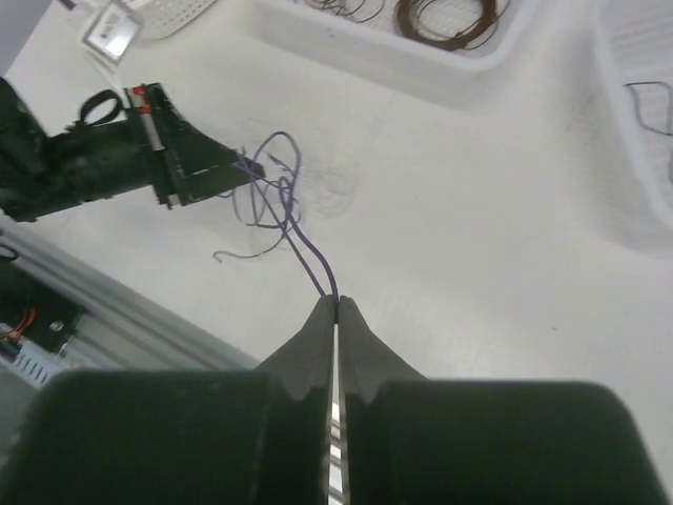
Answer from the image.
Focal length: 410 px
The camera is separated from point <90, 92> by 0.611m.
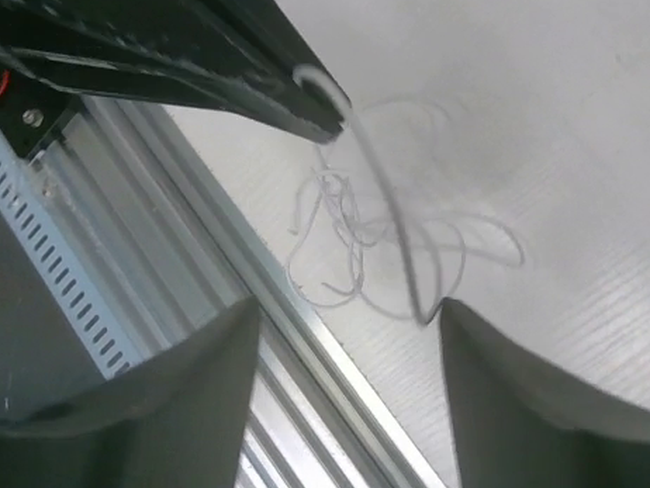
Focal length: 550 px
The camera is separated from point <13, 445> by 0.045m.
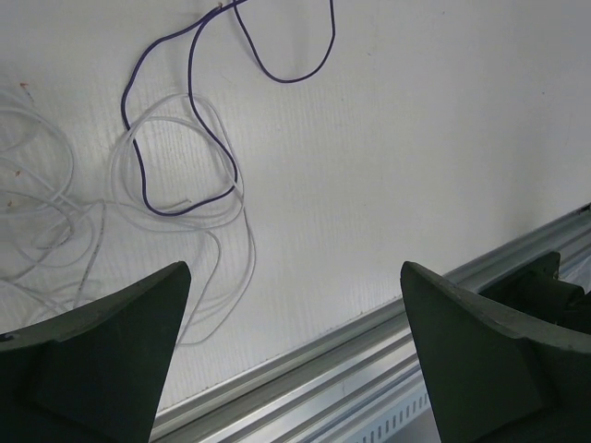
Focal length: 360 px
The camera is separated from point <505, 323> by 0.082m.
